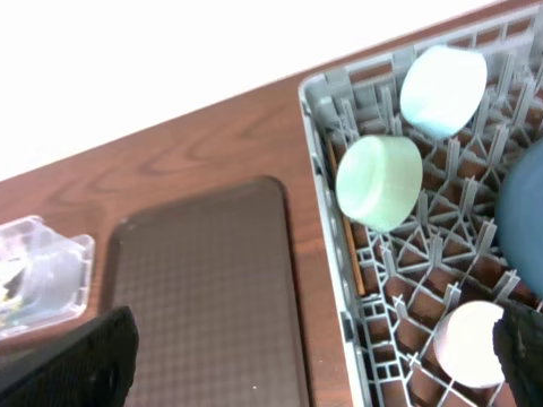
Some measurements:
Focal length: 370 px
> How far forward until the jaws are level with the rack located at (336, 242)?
About 0.29 m.
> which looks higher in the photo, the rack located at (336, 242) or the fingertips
The rack located at (336, 242) is higher in the photo.
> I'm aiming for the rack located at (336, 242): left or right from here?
That's right.
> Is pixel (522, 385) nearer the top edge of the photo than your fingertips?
No.
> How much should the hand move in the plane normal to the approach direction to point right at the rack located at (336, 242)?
The gripper should go 0.03 m to the right and 0.15 m down.
